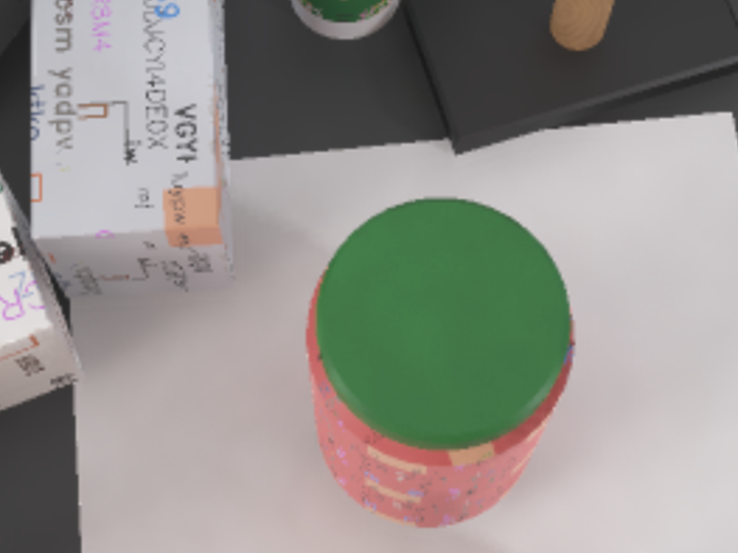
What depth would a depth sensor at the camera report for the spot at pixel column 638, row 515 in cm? Its depth is about 60.7 cm.
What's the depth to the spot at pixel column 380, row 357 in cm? It's 47.9 cm away.
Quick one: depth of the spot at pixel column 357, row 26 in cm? The camera is 65.6 cm from the spot at pixel column 357, row 26.
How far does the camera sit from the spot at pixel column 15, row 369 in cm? About 57.9 cm from the camera.
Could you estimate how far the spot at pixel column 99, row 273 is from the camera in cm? The depth is 60.4 cm.
